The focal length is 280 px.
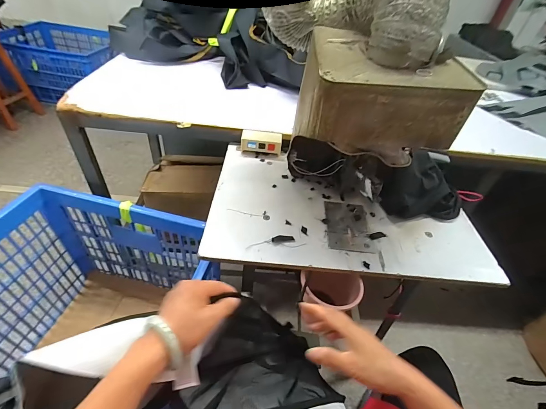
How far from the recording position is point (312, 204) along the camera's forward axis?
64.7 centimetres

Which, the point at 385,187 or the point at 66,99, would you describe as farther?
the point at 66,99

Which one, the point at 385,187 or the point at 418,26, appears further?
the point at 385,187

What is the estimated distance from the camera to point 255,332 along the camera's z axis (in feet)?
1.578

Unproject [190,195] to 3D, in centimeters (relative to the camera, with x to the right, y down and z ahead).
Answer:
(-35.7, -3.8, 121.6)

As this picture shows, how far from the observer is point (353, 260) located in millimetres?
546

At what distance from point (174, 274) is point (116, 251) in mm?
227

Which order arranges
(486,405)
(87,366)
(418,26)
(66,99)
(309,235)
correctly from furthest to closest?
1. (486,405)
2. (66,99)
3. (309,235)
4. (418,26)
5. (87,366)

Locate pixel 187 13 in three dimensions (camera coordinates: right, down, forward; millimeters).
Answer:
(-332, -740, 1085)

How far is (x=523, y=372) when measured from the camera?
42.97 inches

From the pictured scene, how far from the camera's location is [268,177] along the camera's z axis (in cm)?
70.8

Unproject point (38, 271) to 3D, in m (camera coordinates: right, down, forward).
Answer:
(-0.778, 0.222, 0.934)

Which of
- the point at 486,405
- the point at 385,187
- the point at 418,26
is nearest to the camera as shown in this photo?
the point at 418,26

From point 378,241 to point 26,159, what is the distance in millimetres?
1975

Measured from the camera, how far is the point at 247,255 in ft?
1.749

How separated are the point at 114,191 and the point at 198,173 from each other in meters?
0.610

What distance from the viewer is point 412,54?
17.08 inches

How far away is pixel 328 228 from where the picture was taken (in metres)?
0.599

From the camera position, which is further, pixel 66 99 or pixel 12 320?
pixel 12 320

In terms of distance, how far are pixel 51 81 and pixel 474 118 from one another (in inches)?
105.40

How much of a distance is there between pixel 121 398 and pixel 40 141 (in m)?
2.003

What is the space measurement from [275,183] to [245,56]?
597mm

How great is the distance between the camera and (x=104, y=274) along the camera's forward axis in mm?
1154
